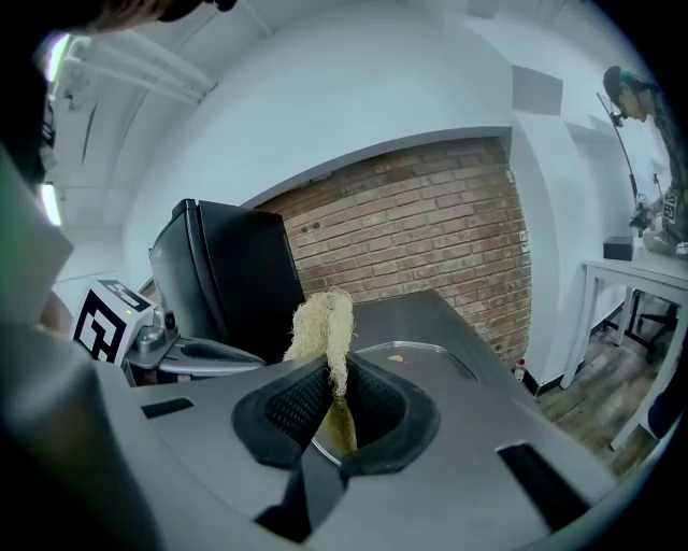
Operator: Which has the larger depth value, the lid near (424, 356) or point (429, 146)?
A: point (429, 146)
B: the lid near (424, 356)
Robot: A
Operator: distance camera point (478, 355)
A: 0.13 metres
B: 0.06 metres
C: 0.25 metres
Robot: C
Operator: the scrubber near (324, 328) or point (468, 301) nearer to camera
A: the scrubber near (324, 328)
B: point (468, 301)
Robot: A
Operator: How far is point (354, 278) from where the picture was taken?
A: 0.19 metres
B: 1.67 metres
C: 0.39 metres
D: 0.81 metres
Robot: D
